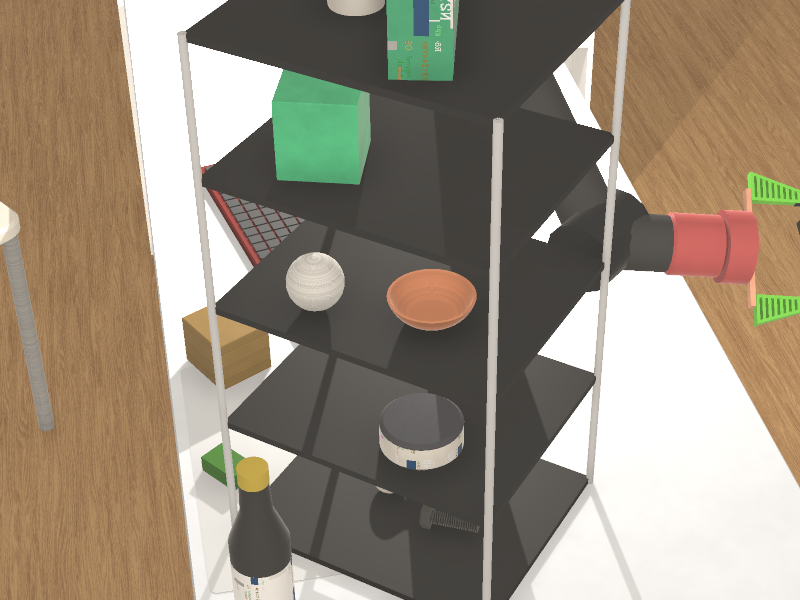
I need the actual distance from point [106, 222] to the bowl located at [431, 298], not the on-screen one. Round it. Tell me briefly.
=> approx 2.1 metres
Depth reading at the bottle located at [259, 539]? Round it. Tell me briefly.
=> Depth: 1.5 metres.
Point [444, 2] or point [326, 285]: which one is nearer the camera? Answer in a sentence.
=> Point [444, 2] is closest.
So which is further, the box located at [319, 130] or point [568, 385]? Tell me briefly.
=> Looks like point [568, 385].
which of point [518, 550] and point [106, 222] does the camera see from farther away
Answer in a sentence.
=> Point [106, 222], it's more distant.
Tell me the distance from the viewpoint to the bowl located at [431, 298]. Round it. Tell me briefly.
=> Depth: 1.6 metres.
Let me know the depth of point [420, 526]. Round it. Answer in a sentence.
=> Point [420, 526] sits about 1.7 metres away.
